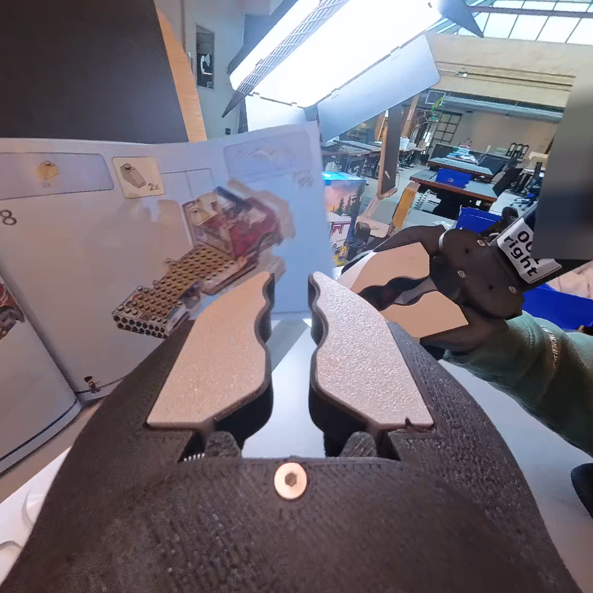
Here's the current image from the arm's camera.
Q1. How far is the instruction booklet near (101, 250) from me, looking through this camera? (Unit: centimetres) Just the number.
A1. 14.4

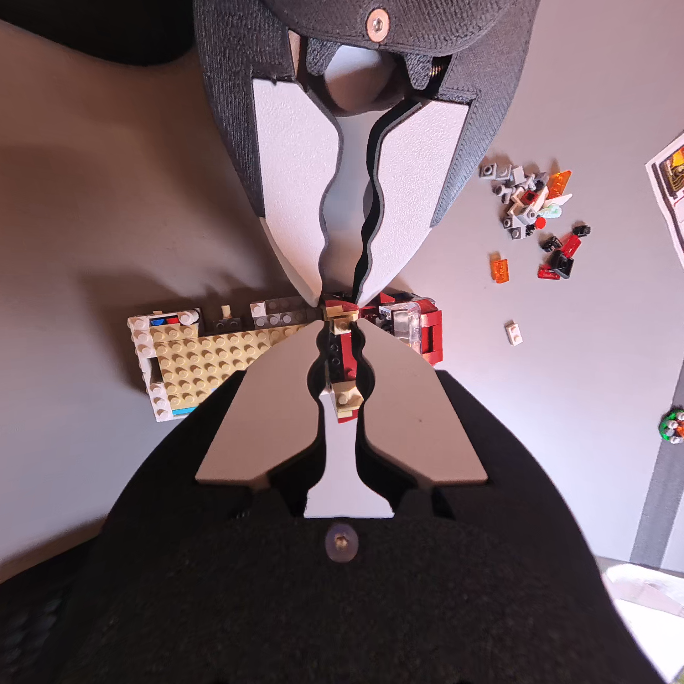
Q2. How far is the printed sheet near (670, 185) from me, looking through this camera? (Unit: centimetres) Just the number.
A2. 21.6

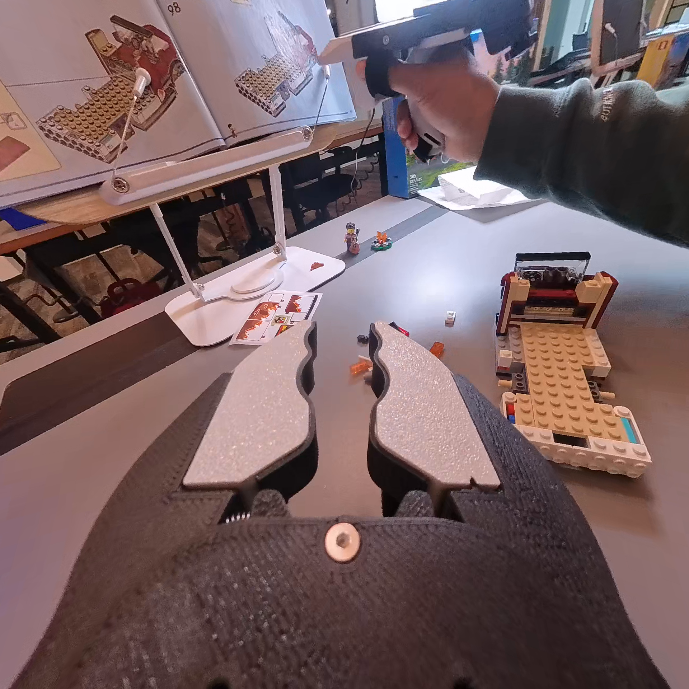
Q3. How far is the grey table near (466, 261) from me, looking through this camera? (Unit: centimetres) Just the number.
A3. 36.3

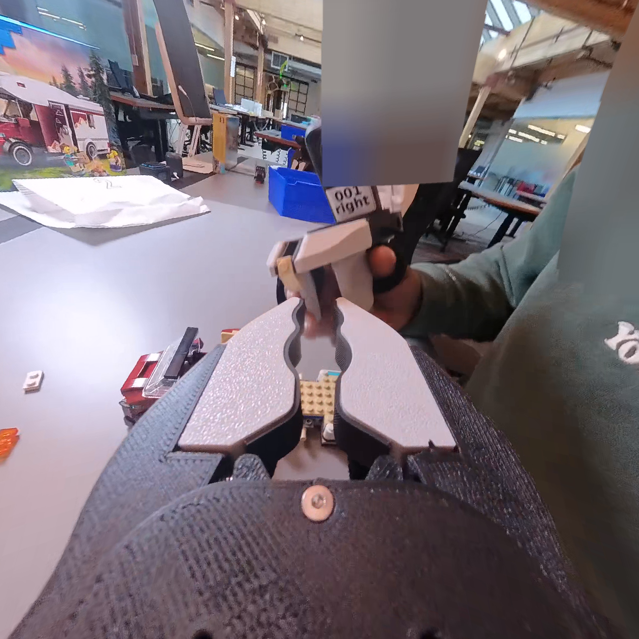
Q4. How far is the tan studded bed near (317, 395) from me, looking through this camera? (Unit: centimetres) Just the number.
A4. 22.9

